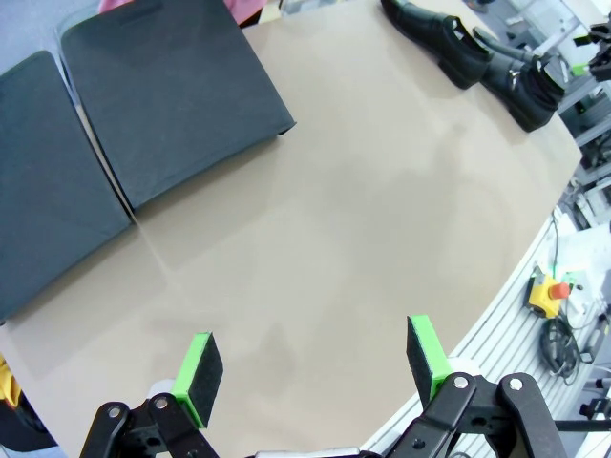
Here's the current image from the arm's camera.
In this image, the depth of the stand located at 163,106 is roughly 34cm.
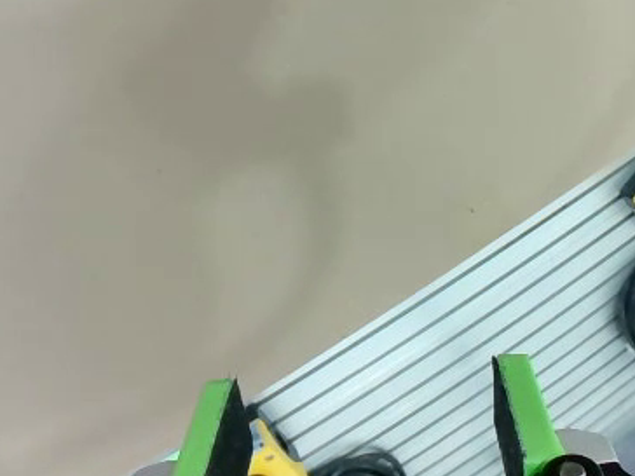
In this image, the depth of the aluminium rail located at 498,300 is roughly 59cm.
